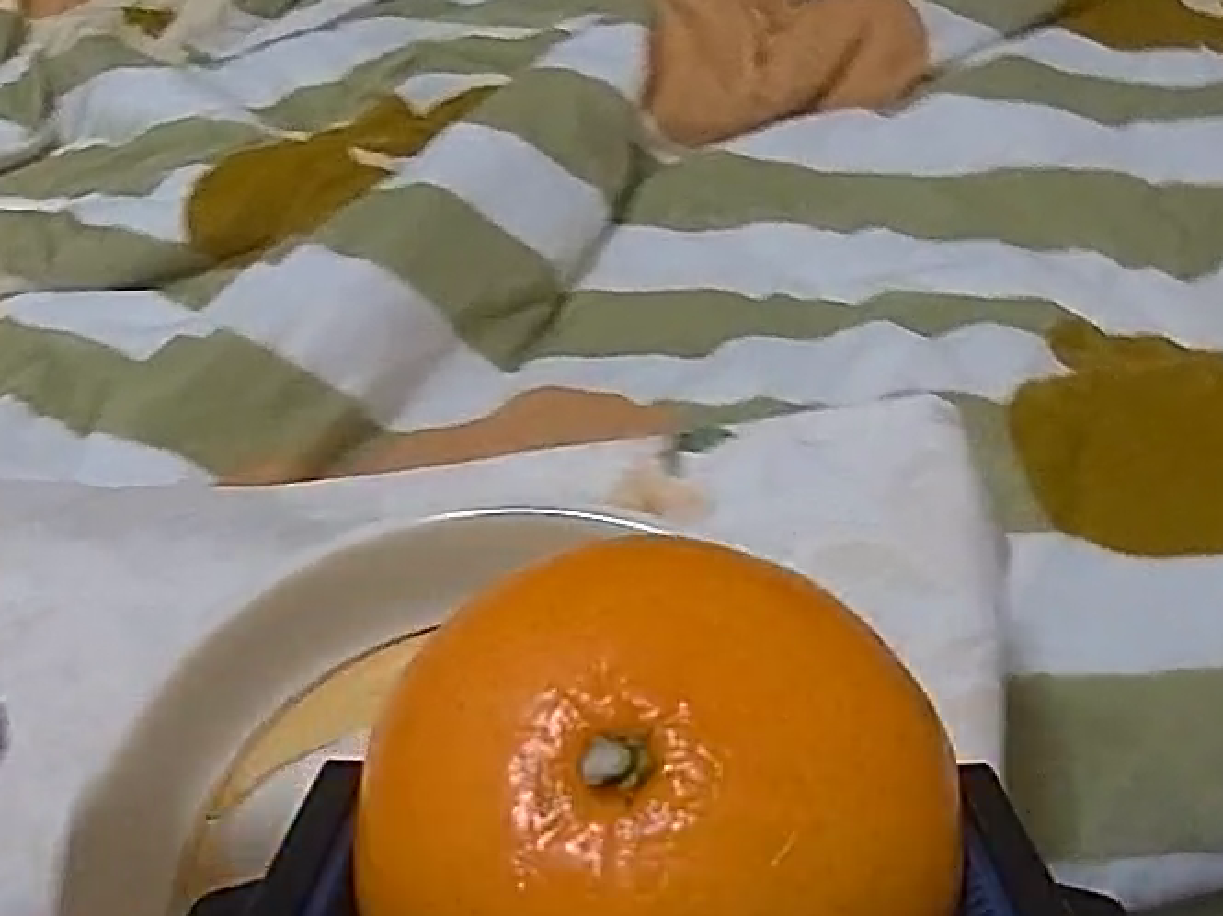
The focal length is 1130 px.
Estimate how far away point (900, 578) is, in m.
0.29
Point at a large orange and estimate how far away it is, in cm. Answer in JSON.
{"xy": [662, 830], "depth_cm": 8.4}
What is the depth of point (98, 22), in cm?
88.2
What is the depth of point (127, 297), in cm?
70.1
